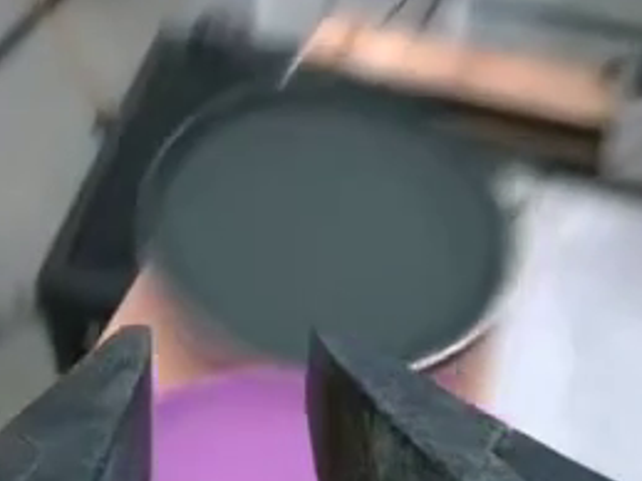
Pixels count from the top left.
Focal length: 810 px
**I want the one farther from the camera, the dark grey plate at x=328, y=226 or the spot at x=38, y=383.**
My answer is the spot at x=38, y=383.

